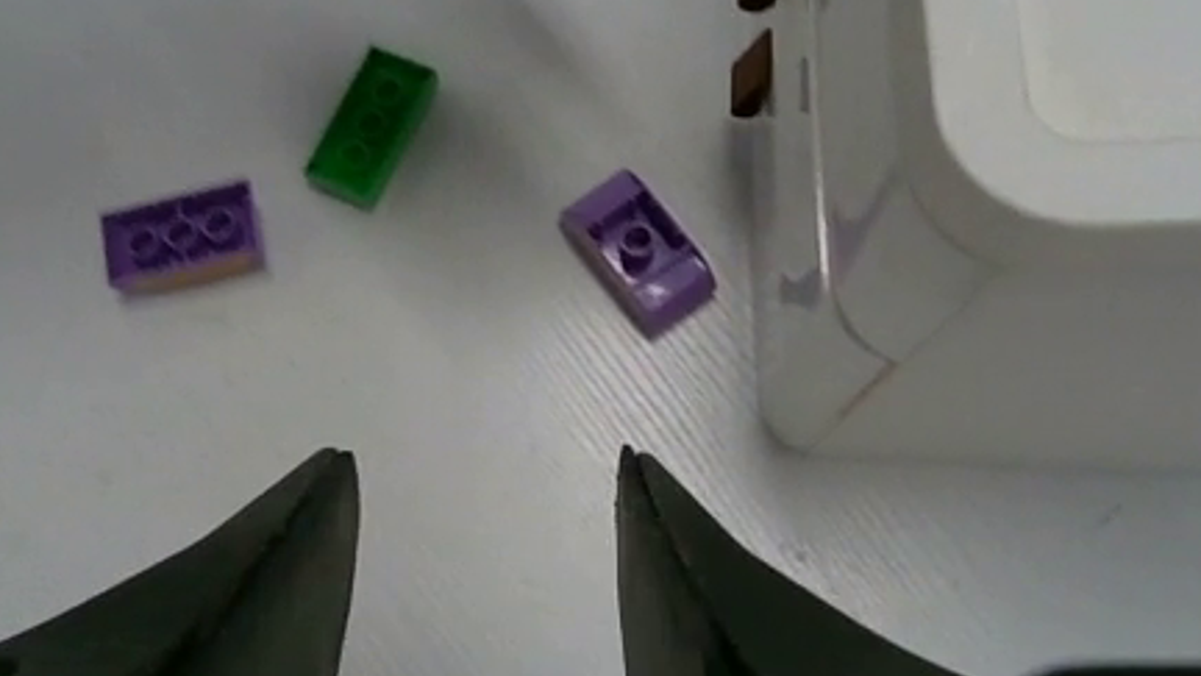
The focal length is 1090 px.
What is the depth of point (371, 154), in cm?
45.3
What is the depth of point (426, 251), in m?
0.449
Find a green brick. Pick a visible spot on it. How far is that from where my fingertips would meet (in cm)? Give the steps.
Where the fingertips would meet: pixel (485, 477), depth ~ 14.9 cm
Green brick: pixel (368, 137), depth ~ 45.2 cm
Ahead = object depth - fingertip depth = 45.2 - 14.9 = 30.3 cm
Right of the fingertips ~ -6.2 cm
Down from the fingertips ~ -10.7 cm
Distance = sqrt(ahead**2 + right**2 + down**2) = sqrt(30.3**2 + (-6.2)**2 + (-10.7)**2) = 32.7 cm
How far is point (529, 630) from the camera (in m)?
0.408
